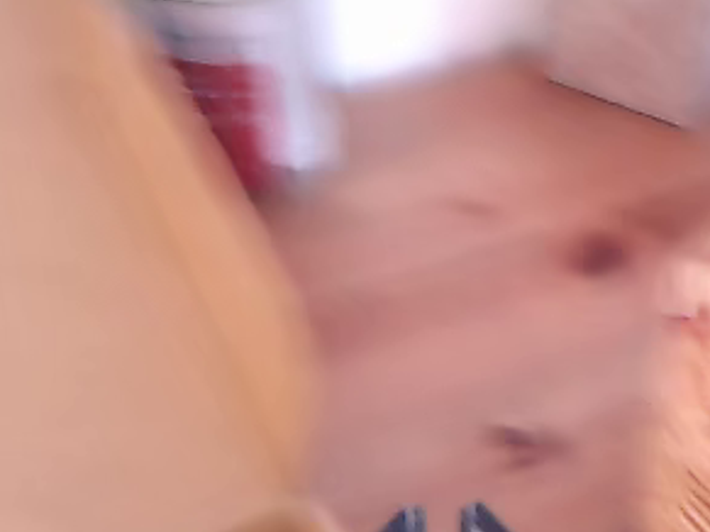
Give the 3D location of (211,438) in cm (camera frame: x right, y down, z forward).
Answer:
(-4.7, 5.7, 36.4)

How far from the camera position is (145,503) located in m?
0.351

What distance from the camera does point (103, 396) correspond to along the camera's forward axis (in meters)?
0.369

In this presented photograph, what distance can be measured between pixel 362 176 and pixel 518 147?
3.83 inches

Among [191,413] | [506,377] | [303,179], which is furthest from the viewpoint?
[303,179]

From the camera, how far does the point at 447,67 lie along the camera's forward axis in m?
0.735

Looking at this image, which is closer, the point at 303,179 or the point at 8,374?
the point at 8,374

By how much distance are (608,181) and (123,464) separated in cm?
36.1

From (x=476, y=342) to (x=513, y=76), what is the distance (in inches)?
10.53

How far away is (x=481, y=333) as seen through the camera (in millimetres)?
519

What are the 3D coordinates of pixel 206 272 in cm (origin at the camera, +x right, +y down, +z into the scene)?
(-5.0, 0.2, 37.6)

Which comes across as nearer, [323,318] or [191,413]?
[191,413]

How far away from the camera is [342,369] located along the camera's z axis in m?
0.502

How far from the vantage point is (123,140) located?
40.6 centimetres

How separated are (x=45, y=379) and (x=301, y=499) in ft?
0.308

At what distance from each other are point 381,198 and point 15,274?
0.864ft

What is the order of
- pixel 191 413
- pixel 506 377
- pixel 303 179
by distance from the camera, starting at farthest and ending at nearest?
pixel 303 179 > pixel 506 377 > pixel 191 413

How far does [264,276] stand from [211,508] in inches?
3.04

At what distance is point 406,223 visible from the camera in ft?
1.946

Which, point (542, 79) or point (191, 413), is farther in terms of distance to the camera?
point (542, 79)

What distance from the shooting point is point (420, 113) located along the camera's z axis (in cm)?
68.8

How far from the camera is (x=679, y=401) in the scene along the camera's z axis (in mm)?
323

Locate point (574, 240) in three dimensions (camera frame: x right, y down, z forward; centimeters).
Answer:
(11.6, -1.4, 57.7)
